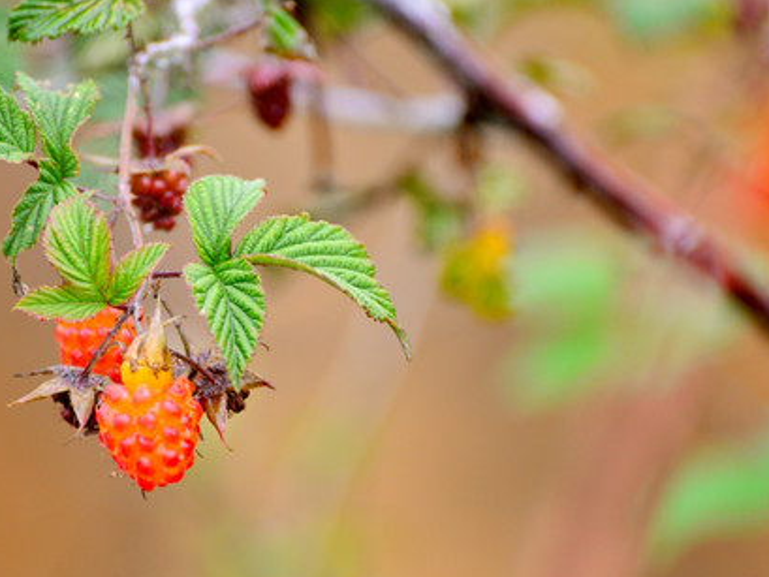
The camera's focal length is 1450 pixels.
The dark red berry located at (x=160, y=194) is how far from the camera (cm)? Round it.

approximately 22 cm

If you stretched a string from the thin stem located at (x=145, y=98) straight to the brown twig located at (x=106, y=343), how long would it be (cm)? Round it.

approximately 5 cm

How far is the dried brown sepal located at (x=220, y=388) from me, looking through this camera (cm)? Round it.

approximately 20 cm

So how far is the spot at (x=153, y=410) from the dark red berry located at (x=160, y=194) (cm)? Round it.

approximately 4 cm

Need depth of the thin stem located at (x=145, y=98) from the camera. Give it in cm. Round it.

approximately 23 cm

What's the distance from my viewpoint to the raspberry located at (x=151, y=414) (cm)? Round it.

approximately 20 cm

